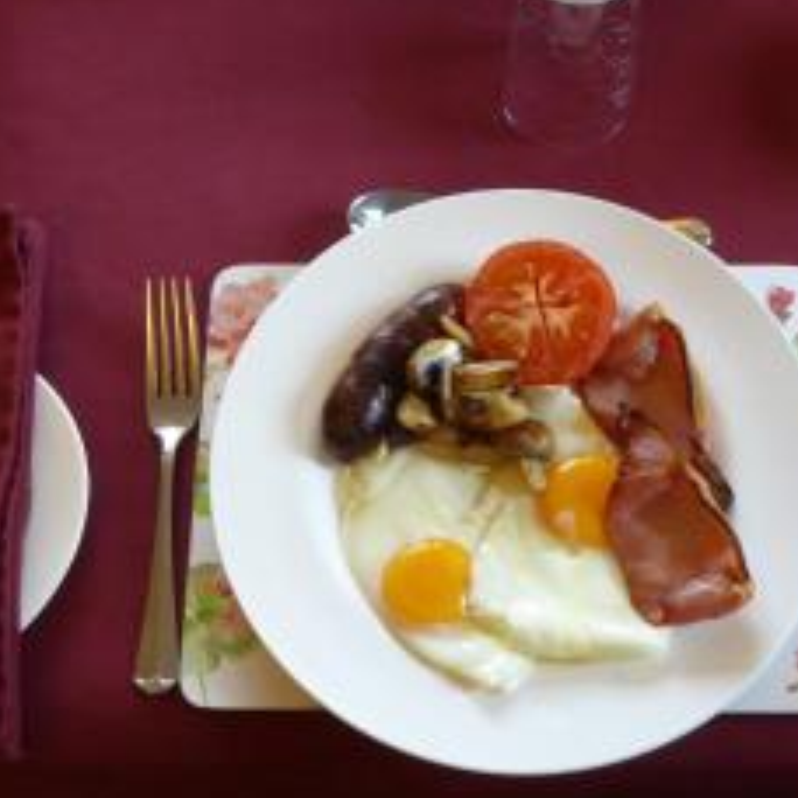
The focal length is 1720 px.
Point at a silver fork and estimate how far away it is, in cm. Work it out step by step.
Position in the image: (166, 428)
Opposite edges: (155, 694), (173, 278)
Span in pixels = sqrt((173 - 155)^2 + (694 - 278)^2) = 416 px
Actual span: about 19.1 cm
Distance from the camera = focal length * actual span / span in pixels = 1720 * 19.1 / 416 = 79.0 cm
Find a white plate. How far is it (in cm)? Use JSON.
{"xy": [309, 533], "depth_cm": 72.5}
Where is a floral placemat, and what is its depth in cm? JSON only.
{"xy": [271, 687], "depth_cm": 73.2}
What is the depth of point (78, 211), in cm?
83.5
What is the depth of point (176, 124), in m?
0.854
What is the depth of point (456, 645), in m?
0.703
